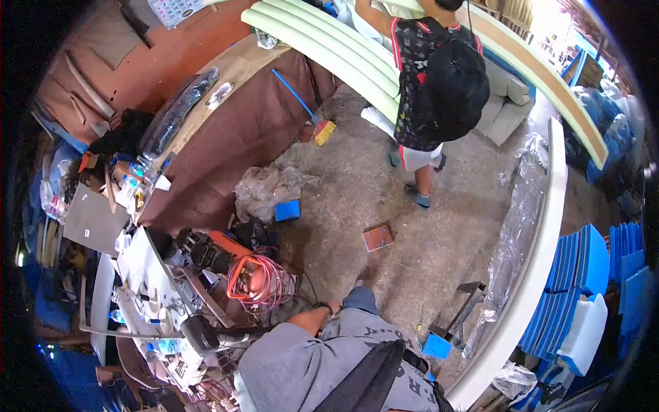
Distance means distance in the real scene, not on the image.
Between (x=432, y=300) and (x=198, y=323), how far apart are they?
1.404m

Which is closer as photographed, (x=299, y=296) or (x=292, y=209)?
(x=299, y=296)

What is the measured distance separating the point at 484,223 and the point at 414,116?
3.800ft

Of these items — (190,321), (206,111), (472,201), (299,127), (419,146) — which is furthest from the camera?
(299,127)

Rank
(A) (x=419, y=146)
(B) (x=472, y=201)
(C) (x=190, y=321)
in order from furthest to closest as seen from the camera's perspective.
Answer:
(B) (x=472, y=201), (A) (x=419, y=146), (C) (x=190, y=321)

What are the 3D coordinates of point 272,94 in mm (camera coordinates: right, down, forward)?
(-530, -1028, 1484)

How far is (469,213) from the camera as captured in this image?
146.0 cm

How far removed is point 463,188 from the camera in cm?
152.1

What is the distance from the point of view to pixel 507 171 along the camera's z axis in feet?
4.927

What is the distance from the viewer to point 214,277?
1535 mm

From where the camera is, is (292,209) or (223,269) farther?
(292,209)

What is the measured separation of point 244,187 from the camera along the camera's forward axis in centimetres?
169.7

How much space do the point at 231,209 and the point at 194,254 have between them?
2.548 feet

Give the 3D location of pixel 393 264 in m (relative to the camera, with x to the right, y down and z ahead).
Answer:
(0.409, 0.338, 1.438)

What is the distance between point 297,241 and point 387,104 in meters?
1.255

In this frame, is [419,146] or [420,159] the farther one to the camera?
[420,159]

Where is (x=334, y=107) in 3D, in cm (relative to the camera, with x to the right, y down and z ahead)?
(-1.4, -119.2, 206.5)

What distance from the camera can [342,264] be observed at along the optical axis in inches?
58.56

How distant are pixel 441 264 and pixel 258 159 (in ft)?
5.682

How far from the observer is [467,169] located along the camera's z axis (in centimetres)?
154.8

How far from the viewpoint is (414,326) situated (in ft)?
4.098

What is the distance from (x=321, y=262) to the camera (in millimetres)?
1522

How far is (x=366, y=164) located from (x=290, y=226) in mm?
806
